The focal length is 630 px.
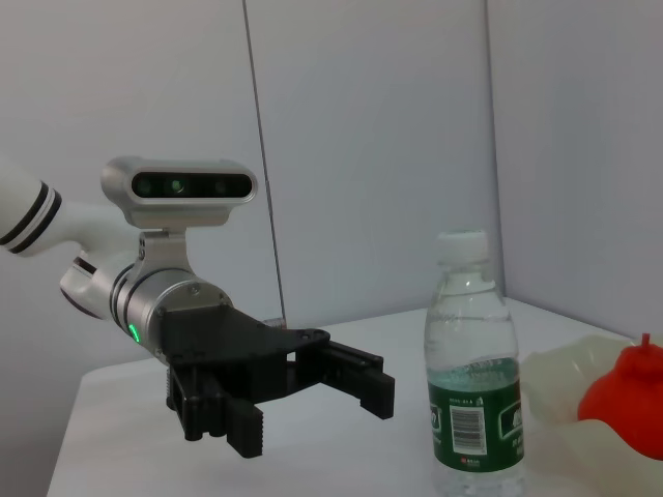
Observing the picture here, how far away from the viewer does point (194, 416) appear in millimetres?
290

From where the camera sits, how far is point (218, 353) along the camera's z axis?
0.329m

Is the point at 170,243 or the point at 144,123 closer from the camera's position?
the point at 170,243

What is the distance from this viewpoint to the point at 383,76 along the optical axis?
87.2 cm

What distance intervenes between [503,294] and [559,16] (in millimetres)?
409

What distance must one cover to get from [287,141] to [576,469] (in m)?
0.554

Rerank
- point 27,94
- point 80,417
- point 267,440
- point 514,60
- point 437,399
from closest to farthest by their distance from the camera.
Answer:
point 437,399 < point 267,440 < point 80,417 < point 27,94 < point 514,60

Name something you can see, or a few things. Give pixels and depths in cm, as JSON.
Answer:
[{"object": "orange", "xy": [627, 399], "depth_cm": 43.9}, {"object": "bottle", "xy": [471, 393], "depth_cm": 38.9}]

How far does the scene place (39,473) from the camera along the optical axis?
2.596ft

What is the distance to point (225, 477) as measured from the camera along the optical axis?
0.481 meters

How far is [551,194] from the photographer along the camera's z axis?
0.814m

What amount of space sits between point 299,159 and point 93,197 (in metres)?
0.266

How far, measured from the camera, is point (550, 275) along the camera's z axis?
2.767 ft

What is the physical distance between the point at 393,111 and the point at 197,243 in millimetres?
327

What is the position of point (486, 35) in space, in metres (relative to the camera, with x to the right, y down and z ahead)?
(0.213, -0.309, 0.912)

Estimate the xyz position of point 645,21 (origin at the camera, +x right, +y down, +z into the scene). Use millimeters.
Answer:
(303, -226, 625)

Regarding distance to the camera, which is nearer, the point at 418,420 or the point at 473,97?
the point at 418,420

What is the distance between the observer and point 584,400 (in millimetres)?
470
